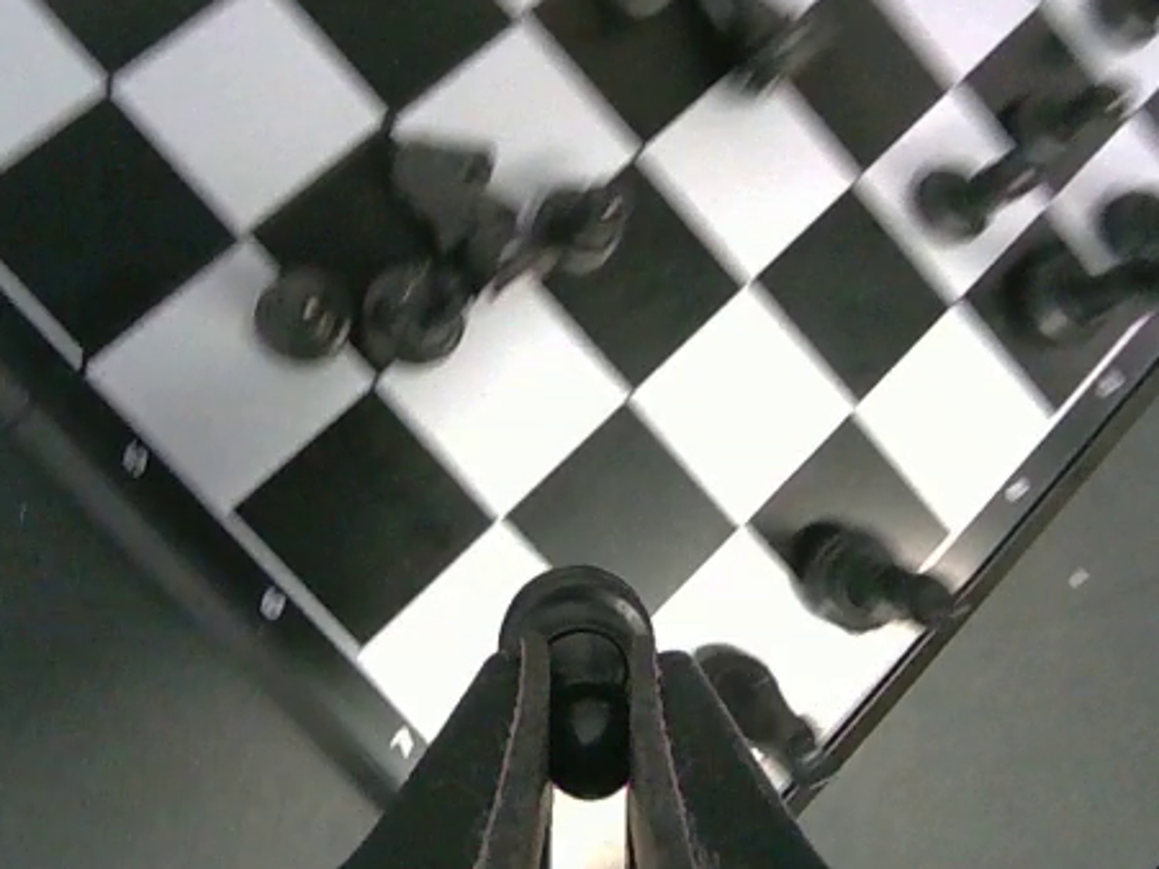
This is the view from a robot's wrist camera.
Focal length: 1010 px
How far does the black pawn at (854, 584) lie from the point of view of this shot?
Approximately 17.6 cm.
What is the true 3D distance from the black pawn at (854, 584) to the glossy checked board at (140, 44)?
Around 15.1 cm, point to point.
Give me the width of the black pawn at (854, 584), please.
Looks like 1.6 cm.
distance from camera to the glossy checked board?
Approximately 16.5 cm.
